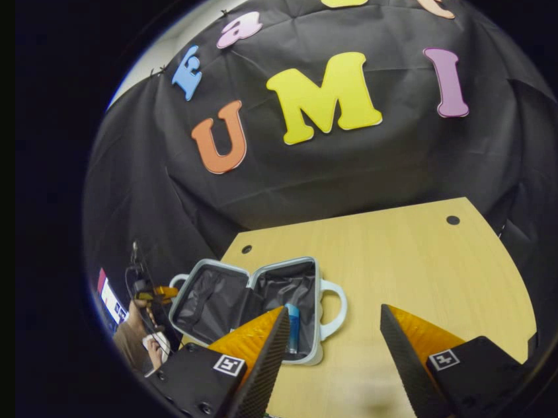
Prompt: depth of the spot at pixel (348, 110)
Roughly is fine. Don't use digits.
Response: sixty-four centimetres

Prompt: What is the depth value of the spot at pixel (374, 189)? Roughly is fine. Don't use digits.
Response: seventy-eight centimetres

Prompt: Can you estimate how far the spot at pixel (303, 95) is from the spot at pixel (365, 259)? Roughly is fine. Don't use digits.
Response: sixty-six centimetres

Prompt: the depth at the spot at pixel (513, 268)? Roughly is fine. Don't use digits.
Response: thirty-one centimetres

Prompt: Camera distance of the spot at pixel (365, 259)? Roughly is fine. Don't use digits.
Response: sixty-one centimetres

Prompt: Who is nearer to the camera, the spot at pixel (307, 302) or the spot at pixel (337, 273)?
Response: the spot at pixel (307, 302)

